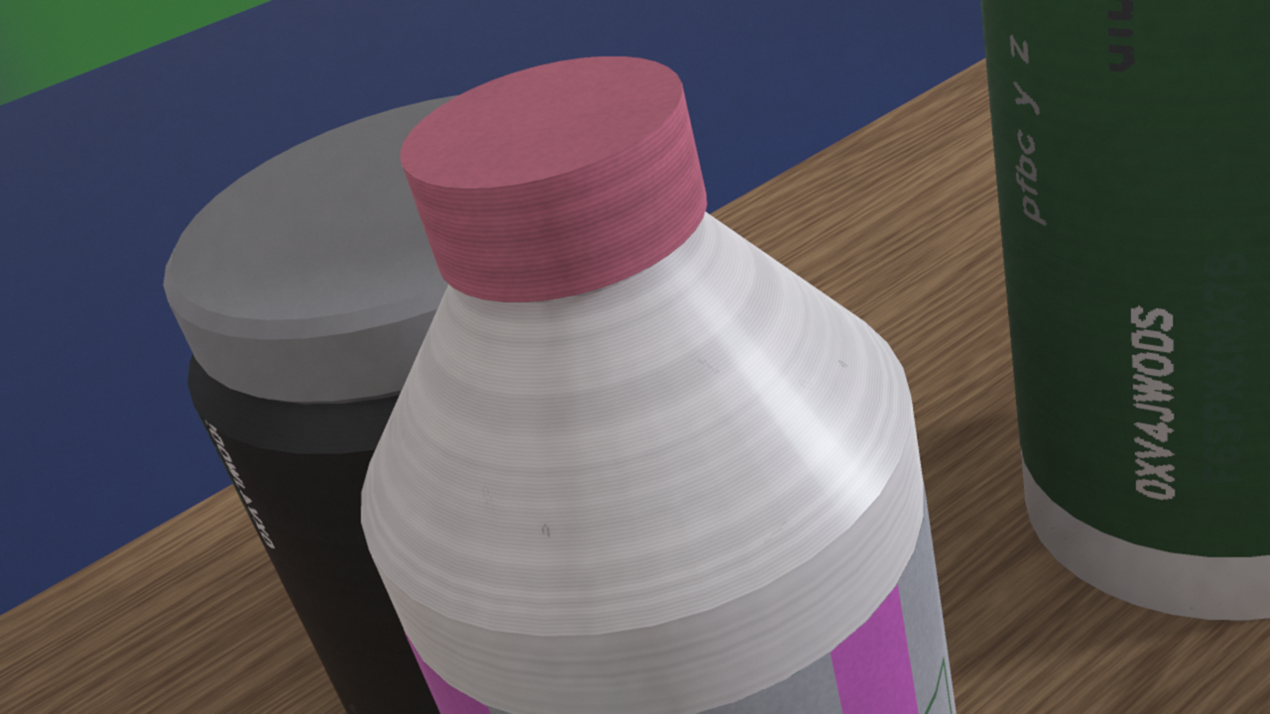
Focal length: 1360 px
- How far apart are pixel (x=138, y=524) and the bottle near (x=640, y=435) in real space, point to point?
A. 214cm
B. 337cm
- A
- Which of the two, pixel (x=729, y=449) or pixel (x=138, y=524), is further from the camera?
A. pixel (x=138, y=524)
B. pixel (x=729, y=449)
- A
- Is it the case that the bottle near (x=640, y=435) is closer to the camera than pixel (x=450, y=84)?
A. No
B. Yes
- B
- Measure how much further back pixel (x=208, y=35) is relative to pixel (x=378, y=394).
A. 409cm
B. 702cm
- A
- What's the straight distance from pixel (x=590, y=537) over to pixel (x=447, y=314)?
A. 13cm
B. 3cm
C. 6cm
- B
- What distance separates pixel (x=447, y=314) from the camera?
A. 15cm
B. 2cm
C. 8cm
D. 4cm
- A
- What's the depth of pixel (x=590, y=537) in this frame?
A. 29cm
B. 14cm
- B
